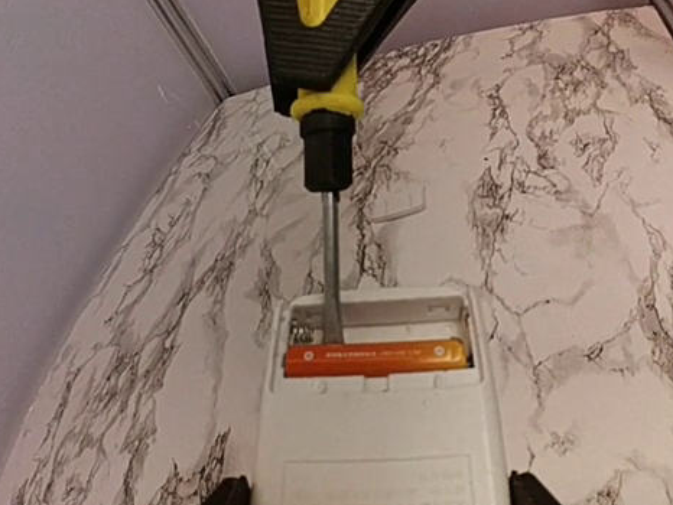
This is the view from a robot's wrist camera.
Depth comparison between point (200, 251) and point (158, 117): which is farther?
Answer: Point (158, 117) lies farther out.
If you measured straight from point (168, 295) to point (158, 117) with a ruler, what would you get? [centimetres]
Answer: Somewhere around 36.9 centimetres.
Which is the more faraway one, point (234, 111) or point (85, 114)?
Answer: Point (234, 111) is the farther one.
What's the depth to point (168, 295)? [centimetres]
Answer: 50.3 centimetres or so.
